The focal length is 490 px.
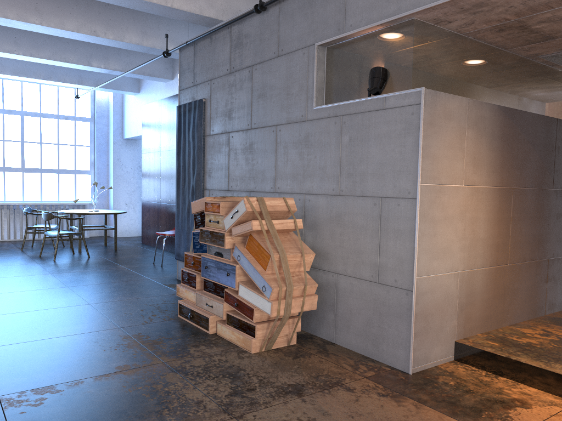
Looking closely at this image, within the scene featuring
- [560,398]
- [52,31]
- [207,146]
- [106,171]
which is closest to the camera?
[560,398]

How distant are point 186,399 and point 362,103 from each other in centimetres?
262

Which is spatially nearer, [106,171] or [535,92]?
[535,92]

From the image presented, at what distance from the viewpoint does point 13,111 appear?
11224 mm

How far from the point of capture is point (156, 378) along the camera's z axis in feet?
11.4

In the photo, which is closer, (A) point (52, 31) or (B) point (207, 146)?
(B) point (207, 146)

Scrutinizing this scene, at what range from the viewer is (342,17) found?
13.8ft

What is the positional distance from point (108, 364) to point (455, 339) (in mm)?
2762

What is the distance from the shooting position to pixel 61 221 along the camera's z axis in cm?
1173

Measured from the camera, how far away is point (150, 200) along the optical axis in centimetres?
1078

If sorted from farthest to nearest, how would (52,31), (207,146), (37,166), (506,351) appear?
(37,166)
(52,31)
(207,146)
(506,351)

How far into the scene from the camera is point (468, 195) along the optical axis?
3.98 metres

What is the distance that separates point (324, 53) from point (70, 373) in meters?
3.42

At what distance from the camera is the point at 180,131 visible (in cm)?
686

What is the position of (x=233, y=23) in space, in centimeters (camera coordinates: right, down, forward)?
(-80, -232, 569)

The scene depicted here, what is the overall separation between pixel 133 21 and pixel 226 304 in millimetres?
5005

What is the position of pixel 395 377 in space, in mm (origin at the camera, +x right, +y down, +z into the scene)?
(701, 1165, 3606)

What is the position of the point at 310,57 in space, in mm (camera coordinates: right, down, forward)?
(85, -1539, 4559)

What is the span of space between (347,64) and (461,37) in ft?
3.22

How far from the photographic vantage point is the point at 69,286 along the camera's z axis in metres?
6.42

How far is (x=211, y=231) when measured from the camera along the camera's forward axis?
454 centimetres

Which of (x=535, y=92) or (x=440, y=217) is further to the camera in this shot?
(x=535, y=92)

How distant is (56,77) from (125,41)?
3.96 m
